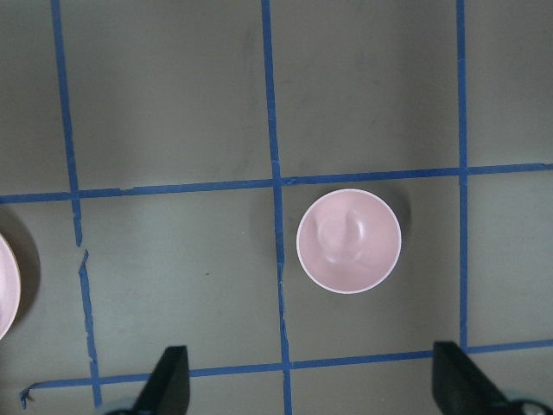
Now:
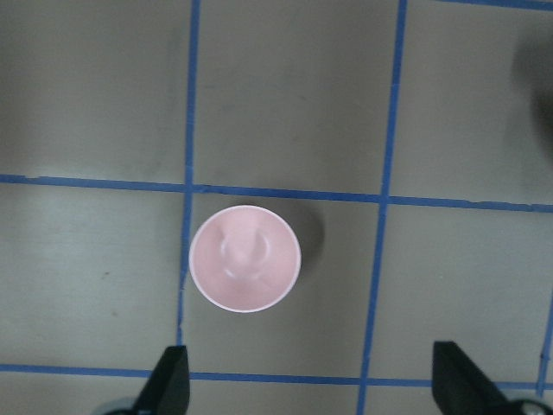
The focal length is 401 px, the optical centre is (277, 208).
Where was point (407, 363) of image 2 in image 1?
[503, 328]
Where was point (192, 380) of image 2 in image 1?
[294, 370]
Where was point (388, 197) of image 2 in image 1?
[467, 168]
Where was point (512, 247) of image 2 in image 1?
out of view
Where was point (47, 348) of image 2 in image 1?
[156, 355]
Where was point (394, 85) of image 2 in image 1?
[461, 60]
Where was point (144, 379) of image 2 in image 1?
[252, 374]
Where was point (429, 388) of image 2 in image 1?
[526, 350]
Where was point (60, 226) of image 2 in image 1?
[158, 234]
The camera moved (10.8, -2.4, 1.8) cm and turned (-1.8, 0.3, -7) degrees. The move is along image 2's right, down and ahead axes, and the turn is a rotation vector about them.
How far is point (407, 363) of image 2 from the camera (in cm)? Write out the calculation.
In image 1: (503, 328)
Lens distortion: small
With the camera's turn undone = (503, 328) rotated by (1.8, -0.3, 7) degrees = (483, 340)
Disparity in x = 483 - 407 = 76 px
Pixels from centre = 483 - 277 = 206 px
Depth = (focal length · move right - pixels from centre · move ahead) / disparity = (401 · 10.8 - 206 · 1.8) / 76 = (4330.8 - 370.8) / 76 = 3960 / 76 = 52.1 cm
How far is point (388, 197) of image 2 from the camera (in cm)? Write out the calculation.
In image 1: (467, 168)
Lens distortion: small
With the camera's turn undone = (467, 168) rotated by (1.8, -0.3, 7) degrees = (469, 179)
Disparity in x = 469 - 388 = 81 px
Pixels from centre = 469 - 277 = 192 px
Depth = (focal length · move right - pixels from centre · move ahead) / disparity = (401 · 10.8 - 192 · 1.8) / 81 = (4330.8 - 345.6) / 81 = 3985.2 / 81 = 49.2 cm
